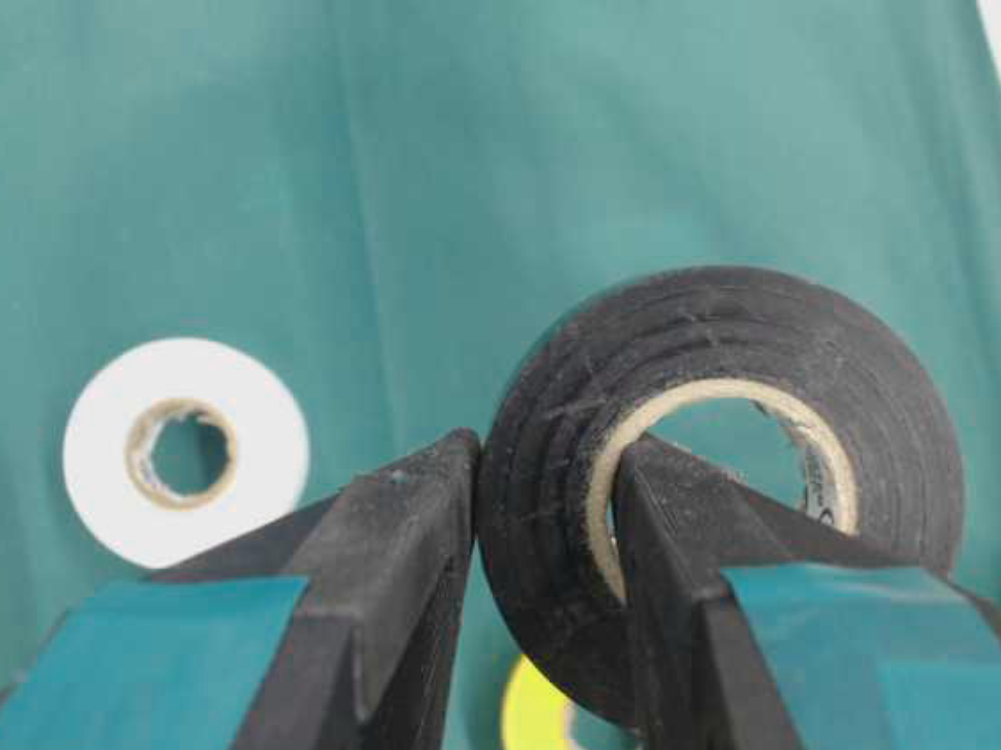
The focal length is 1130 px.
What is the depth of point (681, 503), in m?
0.114
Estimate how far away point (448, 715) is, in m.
0.389
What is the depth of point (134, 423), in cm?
37.5
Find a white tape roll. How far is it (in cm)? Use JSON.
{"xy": [176, 377], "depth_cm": 37.6}
